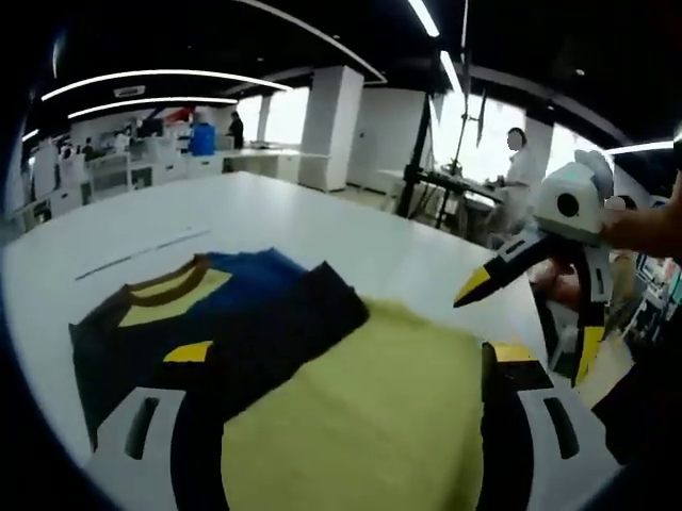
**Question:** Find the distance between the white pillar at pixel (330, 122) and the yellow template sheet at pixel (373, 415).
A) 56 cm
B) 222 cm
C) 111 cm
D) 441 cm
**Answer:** D

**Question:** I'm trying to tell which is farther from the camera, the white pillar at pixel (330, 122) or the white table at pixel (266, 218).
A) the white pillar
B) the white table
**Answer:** A

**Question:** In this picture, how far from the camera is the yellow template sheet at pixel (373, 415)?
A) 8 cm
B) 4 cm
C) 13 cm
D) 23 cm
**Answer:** C

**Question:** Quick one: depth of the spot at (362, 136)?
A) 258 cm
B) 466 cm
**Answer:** B

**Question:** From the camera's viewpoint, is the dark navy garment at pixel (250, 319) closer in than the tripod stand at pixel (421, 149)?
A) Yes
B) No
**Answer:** A

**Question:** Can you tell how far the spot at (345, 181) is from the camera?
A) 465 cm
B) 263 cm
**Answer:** A

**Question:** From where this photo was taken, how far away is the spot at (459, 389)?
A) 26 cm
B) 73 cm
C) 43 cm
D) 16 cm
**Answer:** D

